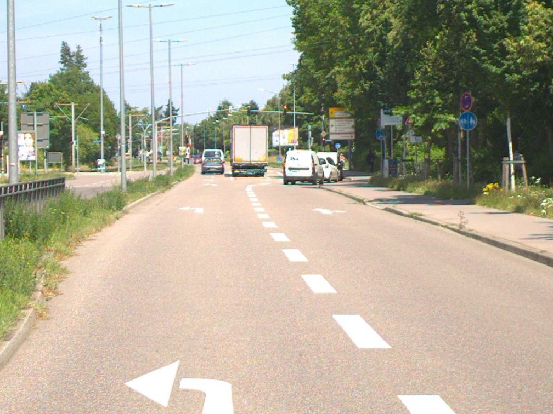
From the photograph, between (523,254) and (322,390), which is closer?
(322,390)

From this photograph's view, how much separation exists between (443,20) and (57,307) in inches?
2424

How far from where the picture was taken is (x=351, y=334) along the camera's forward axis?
1612 cm

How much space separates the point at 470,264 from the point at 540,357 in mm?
12030

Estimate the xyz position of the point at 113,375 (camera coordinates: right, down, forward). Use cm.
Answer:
(-113, 116, 1303)

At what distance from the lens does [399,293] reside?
68.4 feet

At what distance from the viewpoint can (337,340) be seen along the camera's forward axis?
15545 mm

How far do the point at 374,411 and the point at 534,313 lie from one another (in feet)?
25.0

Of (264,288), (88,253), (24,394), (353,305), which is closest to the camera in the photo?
(24,394)

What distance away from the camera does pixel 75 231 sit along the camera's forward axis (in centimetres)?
2951

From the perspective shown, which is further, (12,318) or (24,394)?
(12,318)

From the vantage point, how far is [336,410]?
11.3 metres

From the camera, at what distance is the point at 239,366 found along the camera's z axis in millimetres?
13548

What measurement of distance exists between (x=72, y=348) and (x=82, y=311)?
10.7ft

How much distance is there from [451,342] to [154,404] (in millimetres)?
4502

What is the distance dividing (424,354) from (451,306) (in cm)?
487

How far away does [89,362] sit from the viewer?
13.6m

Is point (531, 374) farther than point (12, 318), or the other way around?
point (12, 318)

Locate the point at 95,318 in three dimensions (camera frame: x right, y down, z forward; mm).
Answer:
(-1676, 1029, 17413)

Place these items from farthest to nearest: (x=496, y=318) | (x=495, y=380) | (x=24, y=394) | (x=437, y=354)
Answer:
(x=496, y=318)
(x=437, y=354)
(x=495, y=380)
(x=24, y=394)

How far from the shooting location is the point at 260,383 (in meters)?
12.6

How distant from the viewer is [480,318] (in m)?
17.8

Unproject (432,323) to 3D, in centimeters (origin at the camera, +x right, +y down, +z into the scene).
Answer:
(143, 106, 1728)
